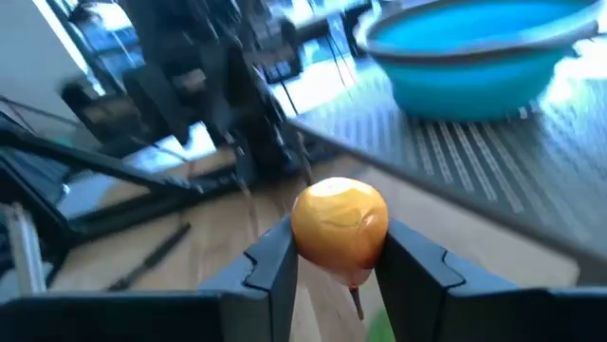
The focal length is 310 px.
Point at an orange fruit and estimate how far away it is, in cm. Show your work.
Pixel: (340, 209)
Edges: (299, 196), (381, 250)
Size in pixels = √((381 − 299)² + (250 − 196)²) = 98 px
Physical size ≈ 2.9 cm
Distance from the camera = focal length × physical size / size in pixels = 310 × 2.9 / 98 = 9.2 cm
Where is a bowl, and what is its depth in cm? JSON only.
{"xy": [467, 53], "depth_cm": 20.6}
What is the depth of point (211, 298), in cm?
3.4
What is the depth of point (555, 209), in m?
0.183
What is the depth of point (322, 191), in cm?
9.2
